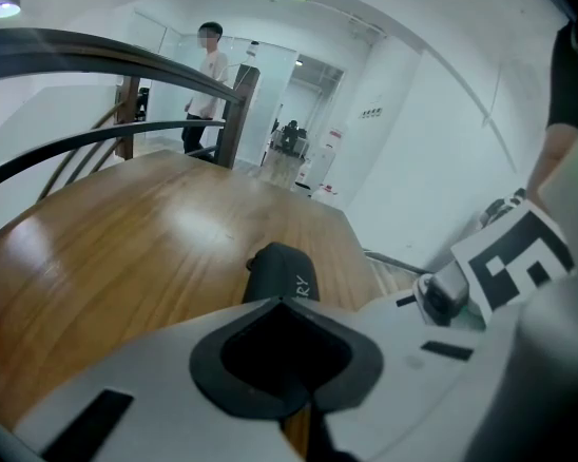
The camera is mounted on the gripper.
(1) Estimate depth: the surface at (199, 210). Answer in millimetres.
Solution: 238 millimetres
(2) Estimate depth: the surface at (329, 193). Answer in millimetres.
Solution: 1817 millimetres
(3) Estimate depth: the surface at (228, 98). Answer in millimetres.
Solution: 801 millimetres
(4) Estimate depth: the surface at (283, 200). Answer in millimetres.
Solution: 392 millimetres
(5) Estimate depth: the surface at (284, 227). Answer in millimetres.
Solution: 297 millimetres
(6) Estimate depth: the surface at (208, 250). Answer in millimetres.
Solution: 187 millimetres
